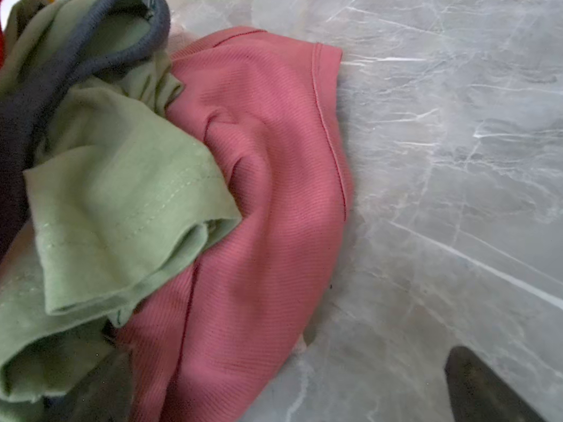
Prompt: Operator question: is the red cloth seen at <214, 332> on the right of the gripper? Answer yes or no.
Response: No.

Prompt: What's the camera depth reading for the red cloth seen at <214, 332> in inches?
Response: 6.1

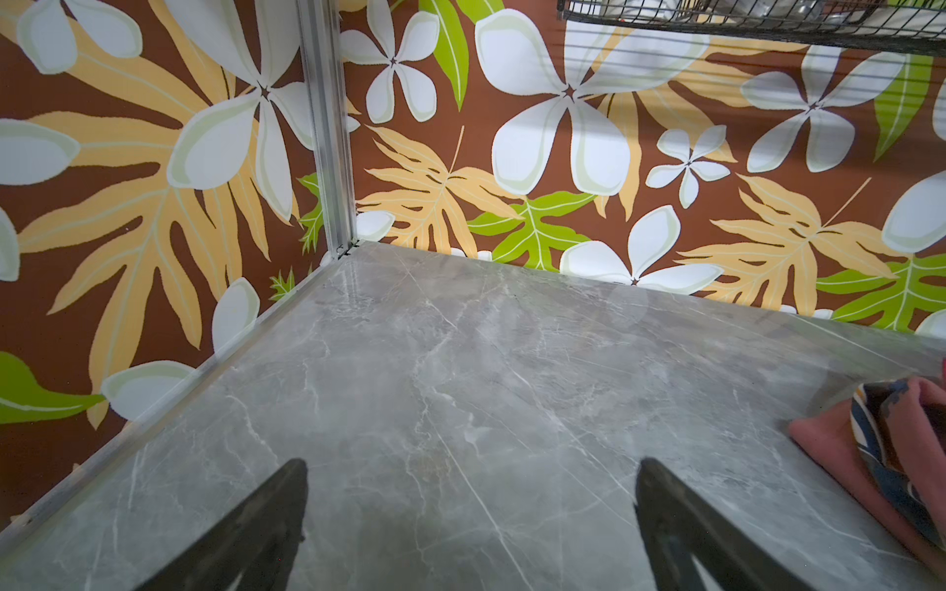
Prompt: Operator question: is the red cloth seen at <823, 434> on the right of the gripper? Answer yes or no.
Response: Yes.

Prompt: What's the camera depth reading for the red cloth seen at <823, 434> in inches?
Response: 10.6

